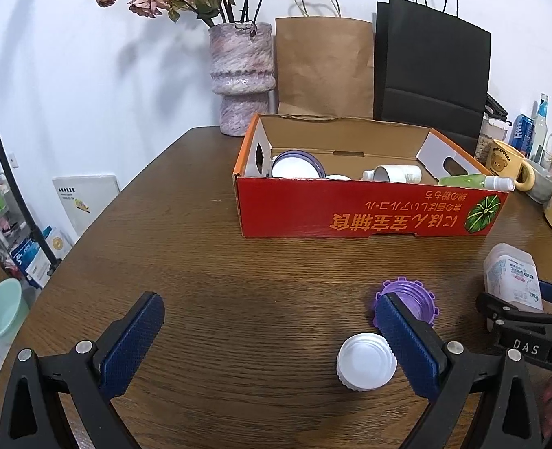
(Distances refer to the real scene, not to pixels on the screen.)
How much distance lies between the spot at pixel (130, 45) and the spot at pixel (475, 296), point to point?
About 837 mm
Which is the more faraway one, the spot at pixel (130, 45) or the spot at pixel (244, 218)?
The spot at pixel (130, 45)
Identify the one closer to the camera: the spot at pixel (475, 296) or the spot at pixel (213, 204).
The spot at pixel (475, 296)
